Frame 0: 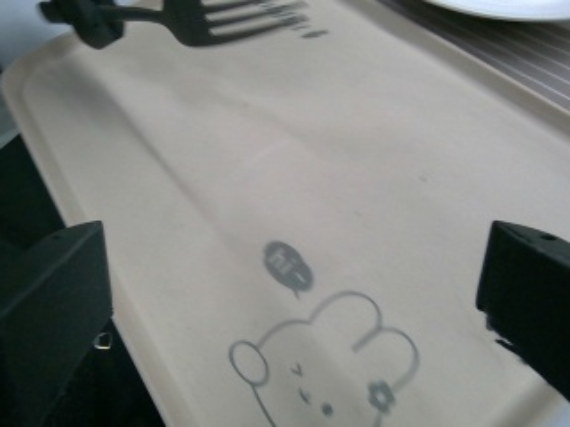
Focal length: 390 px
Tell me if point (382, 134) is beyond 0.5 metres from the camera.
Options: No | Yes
No
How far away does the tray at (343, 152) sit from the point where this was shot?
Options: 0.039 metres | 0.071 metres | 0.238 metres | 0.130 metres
0.238 metres
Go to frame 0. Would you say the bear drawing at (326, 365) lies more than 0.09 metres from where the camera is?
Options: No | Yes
Yes
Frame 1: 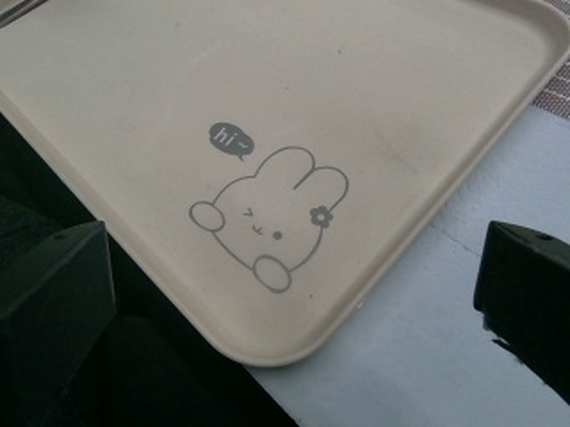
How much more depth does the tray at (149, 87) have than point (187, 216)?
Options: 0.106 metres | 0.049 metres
0.049 metres
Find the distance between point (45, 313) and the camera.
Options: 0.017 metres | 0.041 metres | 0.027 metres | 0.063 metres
0.063 metres
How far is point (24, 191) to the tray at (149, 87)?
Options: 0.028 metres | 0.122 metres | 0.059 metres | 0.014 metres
0.122 metres
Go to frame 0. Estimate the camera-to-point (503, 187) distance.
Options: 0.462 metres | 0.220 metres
0.220 metres
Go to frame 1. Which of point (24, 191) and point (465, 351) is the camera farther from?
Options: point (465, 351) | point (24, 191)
point (24, 191)
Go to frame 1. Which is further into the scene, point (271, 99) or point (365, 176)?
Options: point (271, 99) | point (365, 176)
point (271, 99)
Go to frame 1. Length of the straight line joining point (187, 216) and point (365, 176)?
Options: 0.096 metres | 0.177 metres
0.096 metres
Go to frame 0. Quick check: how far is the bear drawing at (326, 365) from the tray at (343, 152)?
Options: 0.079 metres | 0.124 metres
0.124 metres
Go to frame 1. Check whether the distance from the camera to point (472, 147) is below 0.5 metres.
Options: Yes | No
Yes
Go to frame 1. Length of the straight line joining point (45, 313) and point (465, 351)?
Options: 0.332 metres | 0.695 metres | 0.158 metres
0.158 metres
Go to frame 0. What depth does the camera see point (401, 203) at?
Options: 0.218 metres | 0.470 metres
0.218 metres
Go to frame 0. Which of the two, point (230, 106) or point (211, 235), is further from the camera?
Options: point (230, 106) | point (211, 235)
point (230, 106)
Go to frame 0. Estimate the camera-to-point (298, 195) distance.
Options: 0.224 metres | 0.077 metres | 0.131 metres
0.224 metres
